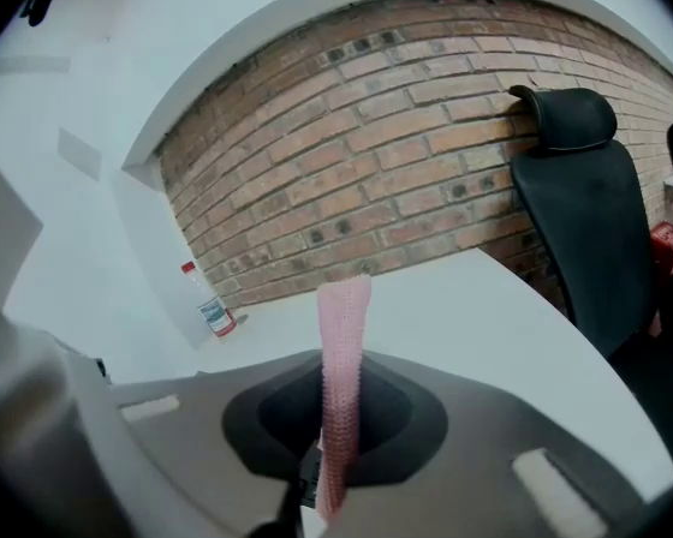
Along the viewing direction, how far away is the cloth seen at (x=345, y=320)? Tell me briefly. -> Depth: 9.1cm.
What distance separates the surface at (x=243, y=330) from the camera? Tell me briefly. -> Looks like 47.0cm.
Kindly provide the distance between the cloth seen at (x=345, y=320) and the surface at (x=264, y=249). Tell me briefly. -> Straight line: 49.1cm.
Which one is more distant from the lens: the surface at (x=264, y=249) or the surface at (x=267, y=149)? Answer in a sentence. -> I think the surface at (x=264, y=249).
Need the camera-distance difference: the surface at (x=226, y=156) minus the surface at (x=283, y=352). Answer in a sentence. -> The surface at (x=226, y=156) sits 10.2cm further back.
